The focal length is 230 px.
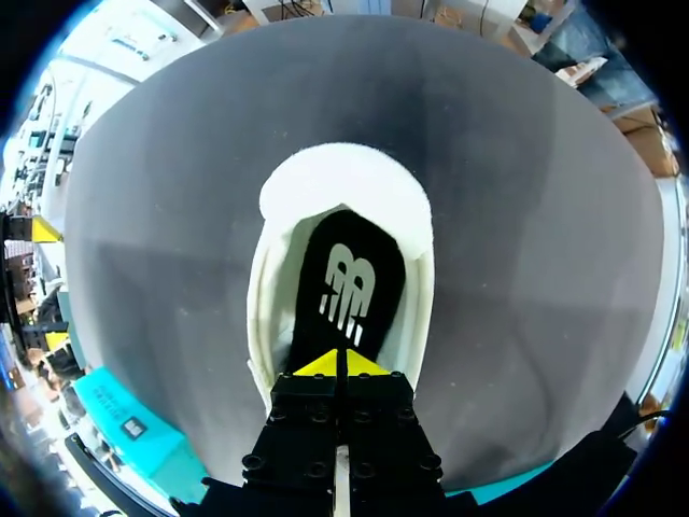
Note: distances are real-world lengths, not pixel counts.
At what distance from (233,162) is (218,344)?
0.181 m

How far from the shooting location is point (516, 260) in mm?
154

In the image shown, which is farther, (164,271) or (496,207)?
(164,271)

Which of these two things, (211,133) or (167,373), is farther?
(167,373)

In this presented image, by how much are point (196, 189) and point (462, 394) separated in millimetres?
333

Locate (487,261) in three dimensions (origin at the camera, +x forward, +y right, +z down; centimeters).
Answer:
(15.8, 11.7, -0.2)

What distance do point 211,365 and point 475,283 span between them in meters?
0.280

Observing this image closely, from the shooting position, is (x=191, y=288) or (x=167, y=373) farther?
(x=167, y=373)

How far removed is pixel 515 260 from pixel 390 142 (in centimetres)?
14.3

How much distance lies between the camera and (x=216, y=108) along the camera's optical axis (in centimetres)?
17.0

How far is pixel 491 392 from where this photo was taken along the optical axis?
17.1cm

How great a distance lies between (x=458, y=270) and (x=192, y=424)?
17.26 inches

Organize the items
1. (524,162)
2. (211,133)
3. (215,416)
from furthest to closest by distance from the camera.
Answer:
(215,416), (211,133), (524,162)

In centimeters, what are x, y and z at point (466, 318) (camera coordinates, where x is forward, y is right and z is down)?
(16.6, 10.3, 4.6)

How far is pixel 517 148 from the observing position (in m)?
0.139

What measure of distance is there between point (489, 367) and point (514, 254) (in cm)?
10.8

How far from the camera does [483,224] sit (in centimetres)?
15.5

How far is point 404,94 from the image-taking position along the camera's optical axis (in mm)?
148

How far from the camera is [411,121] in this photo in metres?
0.151

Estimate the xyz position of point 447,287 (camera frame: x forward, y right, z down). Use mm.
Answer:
(166, 82, 18)

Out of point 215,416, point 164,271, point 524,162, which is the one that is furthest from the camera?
point 215,416

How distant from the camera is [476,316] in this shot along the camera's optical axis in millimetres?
165

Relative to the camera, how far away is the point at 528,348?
0.161 meters
